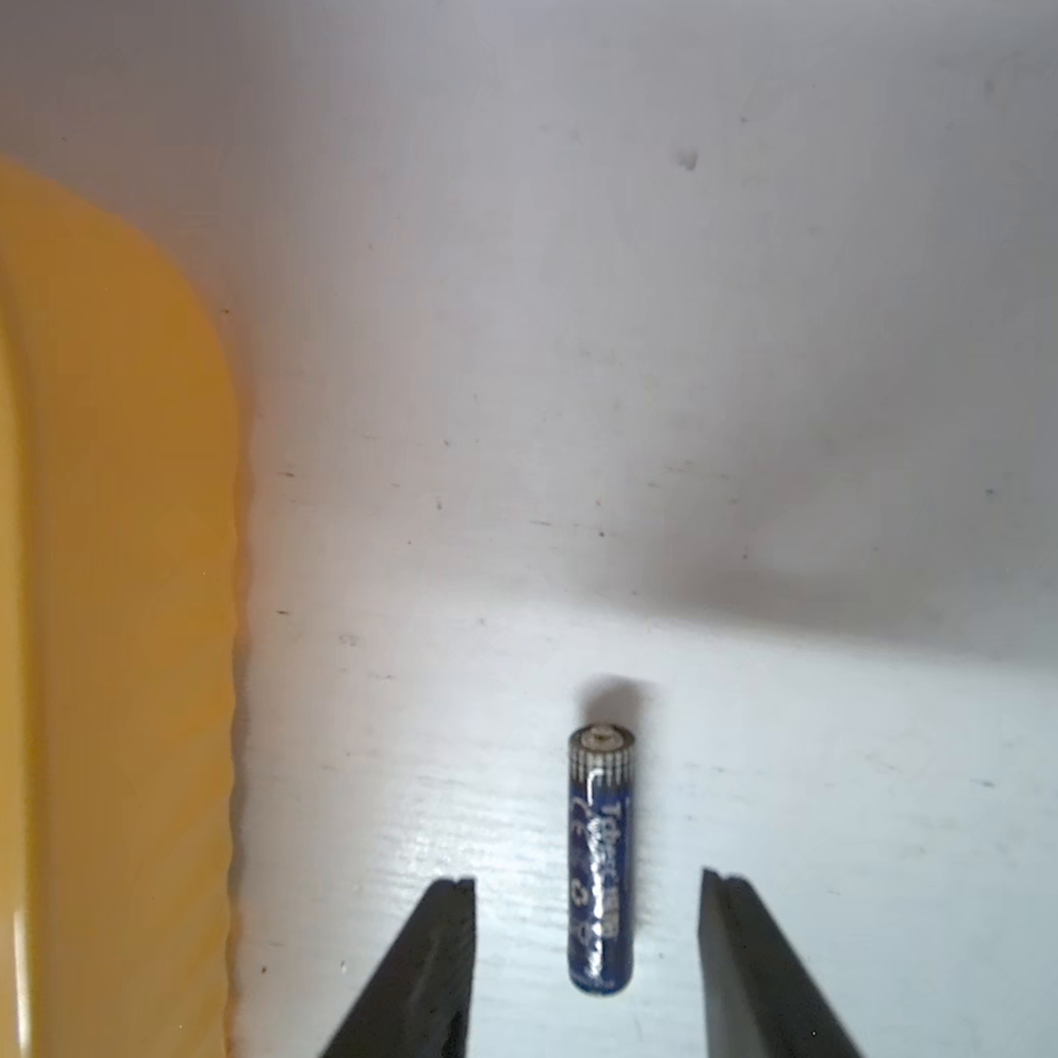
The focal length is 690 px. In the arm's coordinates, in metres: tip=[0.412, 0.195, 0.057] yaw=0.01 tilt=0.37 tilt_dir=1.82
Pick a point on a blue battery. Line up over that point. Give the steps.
Blue battery: pixel (599, 860)
Going straight down, the gripper lands at: (596, 794)
Offset right in the image: about 0.000 m
Offset up in the image: about -0.013 m
Image right, in the arm's axes = (cos(yaw), sin(yaw)) = (cos(0.01), sin(0.01)) = (1.000, 0.010)
Image up, in the arm's axes = (-sin(yaw), cos(yaw)) = (-0.010, 1.000)
Move = offset right * image right + offset up * image up = 0.000 * (1.000, 0.010) + (-0.013) * (-0.010, 1.000) = (0.000, -0.013) m
Goal = tip + move = (0.412, 0.195) + (0.000, -0.013) = (0.412, 0.182) m
Distance to move = sqrt(0.000^2 + (-0.013)^2) = 0.013 m
Lined up already (within 0.02 m)? 0.013 < 0.02, so yes
